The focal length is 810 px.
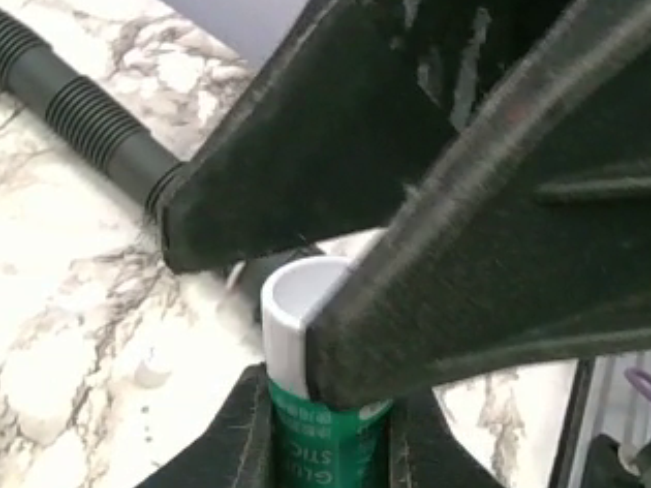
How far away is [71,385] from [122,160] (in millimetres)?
172

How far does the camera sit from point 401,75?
0.149 meters

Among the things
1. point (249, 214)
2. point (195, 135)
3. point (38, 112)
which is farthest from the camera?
point (195, 135)

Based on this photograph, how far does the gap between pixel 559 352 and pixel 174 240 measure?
6.4 cm

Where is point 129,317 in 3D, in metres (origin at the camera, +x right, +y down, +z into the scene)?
(-0.128, 0.049, 0.540)

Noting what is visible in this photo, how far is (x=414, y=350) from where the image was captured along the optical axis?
0.326ft

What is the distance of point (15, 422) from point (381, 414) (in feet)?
1.306

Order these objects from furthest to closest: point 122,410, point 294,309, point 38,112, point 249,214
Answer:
point 38,112 > point 122,410 > point 249,214 > point 294,309

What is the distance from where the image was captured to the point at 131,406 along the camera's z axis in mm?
499

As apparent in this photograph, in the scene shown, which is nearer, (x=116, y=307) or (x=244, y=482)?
(x=244, y=482)

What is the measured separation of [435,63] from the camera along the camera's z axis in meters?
0.153

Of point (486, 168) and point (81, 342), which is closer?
point (486, 168)

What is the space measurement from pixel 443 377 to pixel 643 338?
32mm

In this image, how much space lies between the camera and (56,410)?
47.7 cm

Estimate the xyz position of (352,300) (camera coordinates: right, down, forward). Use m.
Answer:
(0.003, 0.007, 0.095)

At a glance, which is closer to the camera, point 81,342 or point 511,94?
point 511,94

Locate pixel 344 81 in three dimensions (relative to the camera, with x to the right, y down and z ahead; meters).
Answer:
(0.003, -0.028, 0.143)

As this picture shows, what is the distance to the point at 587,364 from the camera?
70.7 centimetres

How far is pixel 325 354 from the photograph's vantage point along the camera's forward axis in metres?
0.096

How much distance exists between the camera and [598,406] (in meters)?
0.675

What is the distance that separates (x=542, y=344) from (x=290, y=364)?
0.113 ft

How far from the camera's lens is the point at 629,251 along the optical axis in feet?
0.375

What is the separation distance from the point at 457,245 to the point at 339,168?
54 mm
